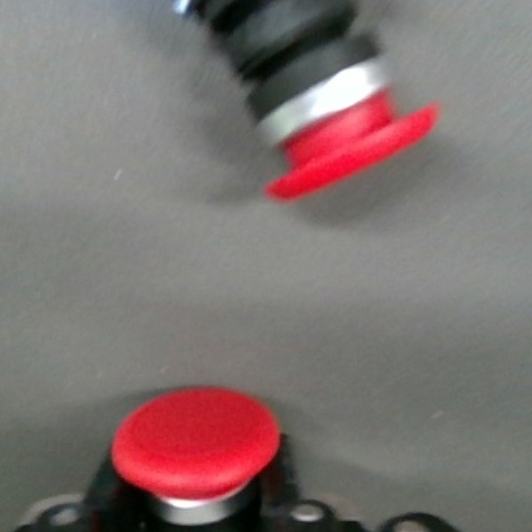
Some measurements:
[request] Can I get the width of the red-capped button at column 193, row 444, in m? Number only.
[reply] 0.036
